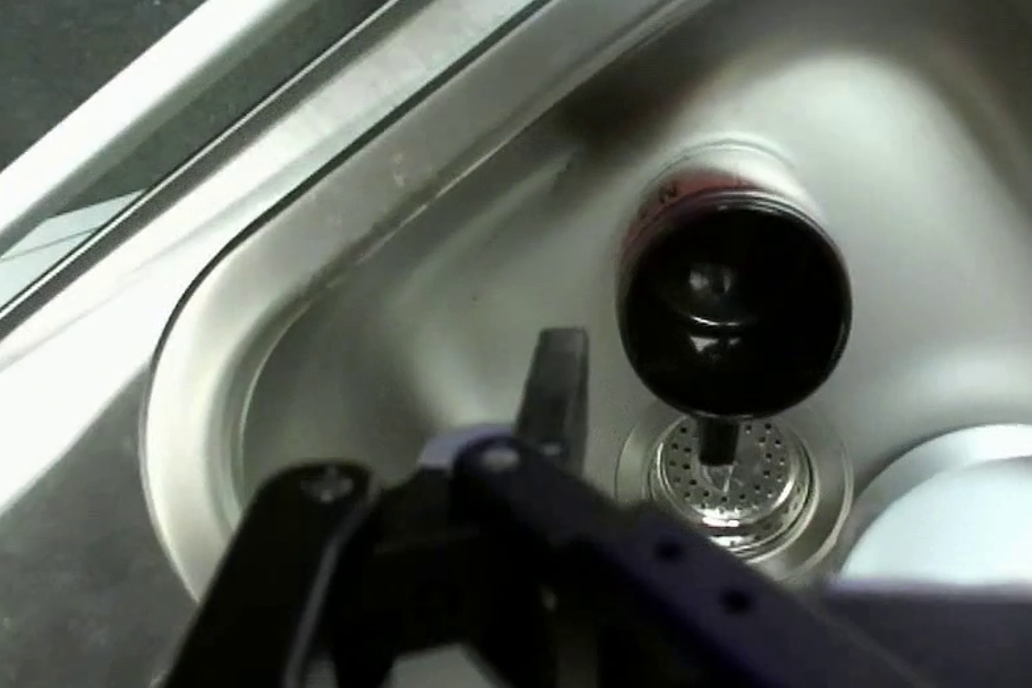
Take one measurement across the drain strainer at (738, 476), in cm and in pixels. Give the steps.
True size ≈ 8.1 cm
Opposite edges: (668, 428), (798, 518)
Apparent size = sqrt((798 - 668)^2 + (518 - 428)^2) = 158 px
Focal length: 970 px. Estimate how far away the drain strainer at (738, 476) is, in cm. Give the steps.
Distance from the camera = focal length * true size / apparent size = 970 * 8.1 / 158 = 49.7 cm
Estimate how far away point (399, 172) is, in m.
0.309
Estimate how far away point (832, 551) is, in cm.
49.0
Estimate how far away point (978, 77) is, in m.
0.422
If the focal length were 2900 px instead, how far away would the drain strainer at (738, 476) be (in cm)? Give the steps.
Distance from the camera = focal length * true size / apparent size = 2900 * 8.1 / 158 = 148.7 cm
